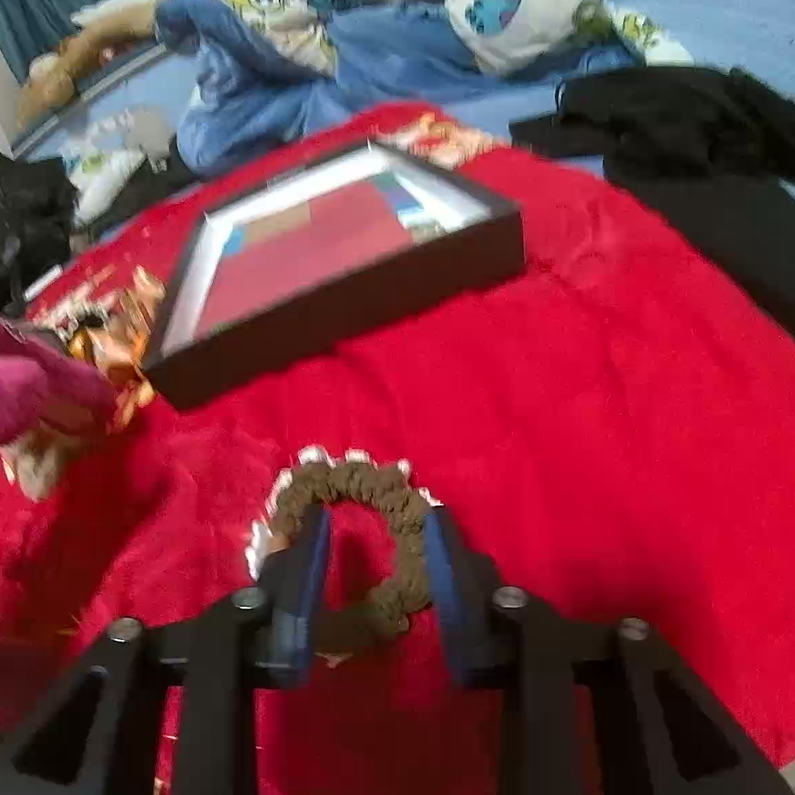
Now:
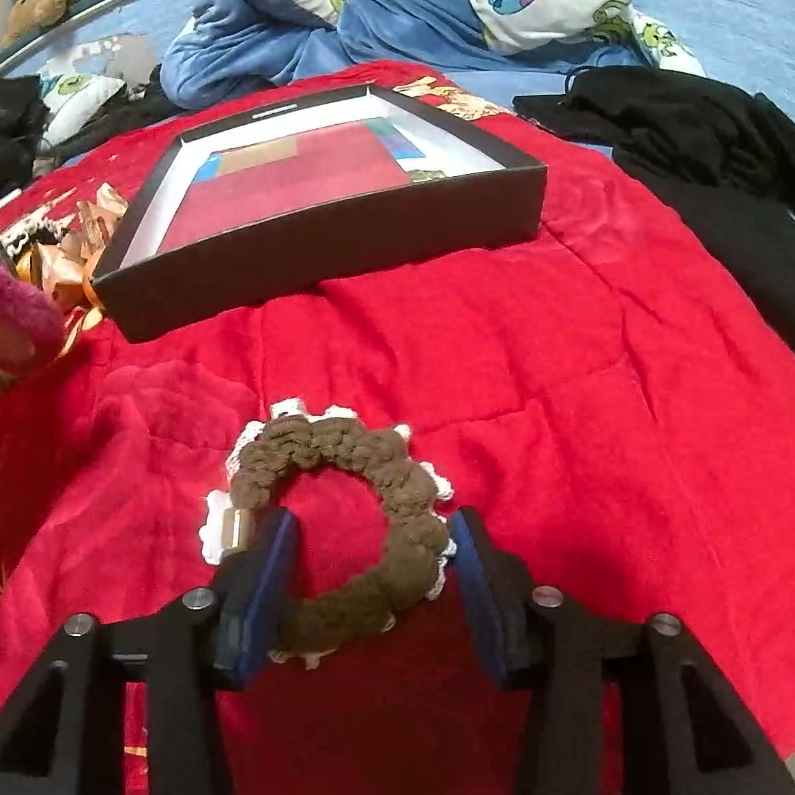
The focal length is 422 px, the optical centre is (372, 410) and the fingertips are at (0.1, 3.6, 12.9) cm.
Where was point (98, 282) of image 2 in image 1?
[148, 368]
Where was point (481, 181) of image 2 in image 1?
[467, 233]
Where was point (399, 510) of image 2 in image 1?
[401, 531]
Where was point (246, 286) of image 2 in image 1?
[272, 356]
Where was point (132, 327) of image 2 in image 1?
[178, 398]
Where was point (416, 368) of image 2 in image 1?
[418, 412]
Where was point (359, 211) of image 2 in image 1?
[366, 274]
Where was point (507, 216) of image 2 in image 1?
[494, 260]
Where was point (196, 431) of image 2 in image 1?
[235, 483]
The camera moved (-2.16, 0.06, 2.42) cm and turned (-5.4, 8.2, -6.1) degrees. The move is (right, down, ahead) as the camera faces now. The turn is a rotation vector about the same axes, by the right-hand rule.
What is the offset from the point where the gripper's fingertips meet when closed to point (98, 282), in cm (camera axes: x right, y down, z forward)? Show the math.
Same point in image 1: (148, 368)
Lens distortion: too large to triangulate
Estimated depth ≈ 14.6 cm
Right of the camera ≈ -11.7 cm
Down from the camera ≈ -5.5 cm
From the fingertips = (right, down, depth) - fingertips = (-11.7, -5.5, 14.6) - (0.1, 3.6, 12.9) = (-11.8, -9.1, 1.7) cm
Would closing now pinch that exact spot? no
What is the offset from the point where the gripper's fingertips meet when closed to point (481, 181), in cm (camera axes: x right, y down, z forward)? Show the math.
Same point in image 1: (467, 233)
Lens distortion: too large to triangulate
Estimated depth ≈ 15.9 cm
Right of the camera ≈ 4.7 cm
Down from the camera ≈ -9.9 cm
From the fingertips = (right, down, depth) - fingertips = (4.7, -9.9, 15.9) - (0.1, 3.6, 12.9) = (4.6, -13.5, 3.0) cm
Would closing now pinch that exact spot? no
